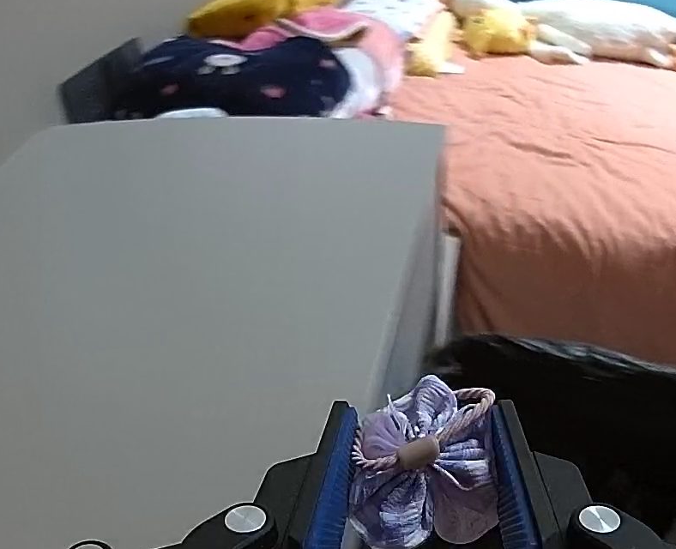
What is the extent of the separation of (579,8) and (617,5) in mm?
138

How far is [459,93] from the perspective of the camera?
46.54 inches

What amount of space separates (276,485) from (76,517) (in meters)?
0.190

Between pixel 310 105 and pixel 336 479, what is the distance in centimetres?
57.3

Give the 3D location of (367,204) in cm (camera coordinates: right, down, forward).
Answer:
(2.0, -5.0, 37.4)

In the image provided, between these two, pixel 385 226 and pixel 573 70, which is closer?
pixel 385 226

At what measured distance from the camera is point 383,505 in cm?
10.4

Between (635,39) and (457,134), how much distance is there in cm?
81.0

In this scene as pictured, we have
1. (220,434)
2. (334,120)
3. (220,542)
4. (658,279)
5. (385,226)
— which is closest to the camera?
(220,542)

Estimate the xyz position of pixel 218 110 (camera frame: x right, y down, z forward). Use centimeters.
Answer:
(-14.6, -19.4, 60.1)

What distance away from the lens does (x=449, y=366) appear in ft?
1.127

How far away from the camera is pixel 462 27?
1.544 meters

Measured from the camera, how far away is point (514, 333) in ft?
3.025

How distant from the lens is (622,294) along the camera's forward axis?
32.20 inches

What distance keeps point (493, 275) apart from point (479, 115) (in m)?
0.413

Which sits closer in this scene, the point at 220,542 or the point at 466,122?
the point at 220,542

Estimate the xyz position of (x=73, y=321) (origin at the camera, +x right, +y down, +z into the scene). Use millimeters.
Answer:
(-176, 28, 318)

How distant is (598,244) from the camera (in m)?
0.807

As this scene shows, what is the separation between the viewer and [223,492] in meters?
0.223

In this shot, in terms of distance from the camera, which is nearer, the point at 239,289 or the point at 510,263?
the point at 239,289

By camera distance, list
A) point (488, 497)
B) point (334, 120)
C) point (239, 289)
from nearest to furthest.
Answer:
point (488, 497), point (239, 289), point (334, 120)

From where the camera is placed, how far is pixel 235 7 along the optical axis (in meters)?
0.783

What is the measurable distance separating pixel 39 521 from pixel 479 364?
0.948 ft
